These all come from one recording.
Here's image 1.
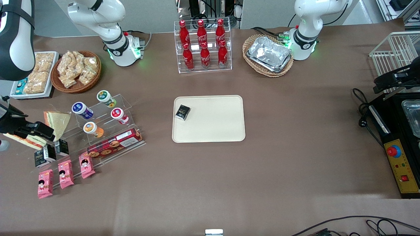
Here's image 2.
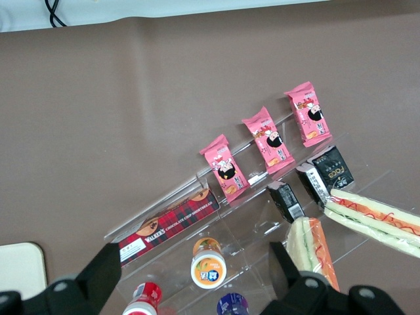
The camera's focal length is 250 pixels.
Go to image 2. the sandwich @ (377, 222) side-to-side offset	24 centimetres to the right
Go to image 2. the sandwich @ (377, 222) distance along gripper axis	20 centimetres
